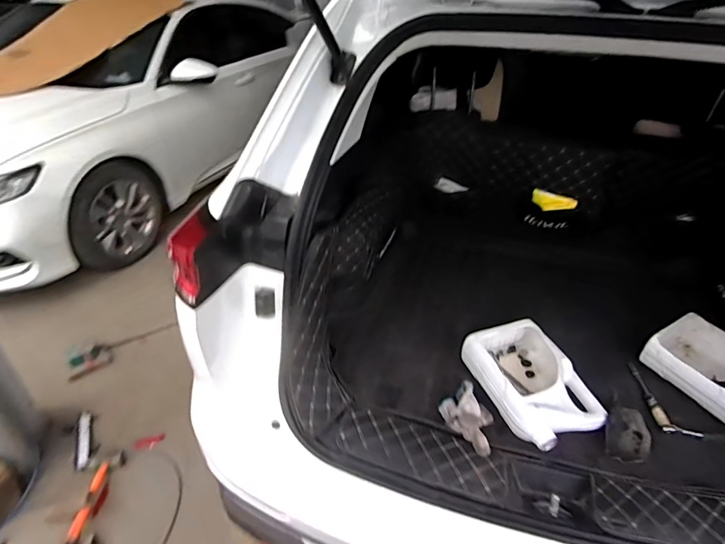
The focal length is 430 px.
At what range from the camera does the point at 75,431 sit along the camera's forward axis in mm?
1803

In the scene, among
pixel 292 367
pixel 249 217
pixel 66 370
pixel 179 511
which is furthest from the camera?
pixel 66 370

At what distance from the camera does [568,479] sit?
2.743 feet

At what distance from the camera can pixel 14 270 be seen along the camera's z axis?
2245 millimetres

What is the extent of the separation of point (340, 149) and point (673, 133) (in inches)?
38.31

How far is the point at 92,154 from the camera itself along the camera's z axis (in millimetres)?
2464

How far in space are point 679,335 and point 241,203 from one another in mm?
1197

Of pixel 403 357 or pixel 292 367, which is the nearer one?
pixel 292 367

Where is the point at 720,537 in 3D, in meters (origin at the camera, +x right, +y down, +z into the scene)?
(0.636, 0.470, 0.715)

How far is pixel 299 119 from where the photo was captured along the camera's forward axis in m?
0.847

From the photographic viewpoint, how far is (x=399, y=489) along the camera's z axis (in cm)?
83.5

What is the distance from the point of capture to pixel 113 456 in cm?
168.3

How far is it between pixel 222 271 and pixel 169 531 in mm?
1182

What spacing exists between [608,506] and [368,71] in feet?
3.044

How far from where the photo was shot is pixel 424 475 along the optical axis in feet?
2.719

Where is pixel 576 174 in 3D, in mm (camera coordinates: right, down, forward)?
(609, -278, 1177)

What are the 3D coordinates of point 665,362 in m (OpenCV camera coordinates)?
(0.746, 0.222, 1.004)

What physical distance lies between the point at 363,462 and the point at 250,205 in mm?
543

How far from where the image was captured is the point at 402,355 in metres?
1.155

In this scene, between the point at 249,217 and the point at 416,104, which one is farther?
the point at 416,104

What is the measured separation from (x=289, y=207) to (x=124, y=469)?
4.685ft

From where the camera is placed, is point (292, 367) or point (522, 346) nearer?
point (292, 367)

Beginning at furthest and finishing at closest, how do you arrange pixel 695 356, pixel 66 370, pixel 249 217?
pixel 66 370 → pixel 695 356 → pixel 249 217
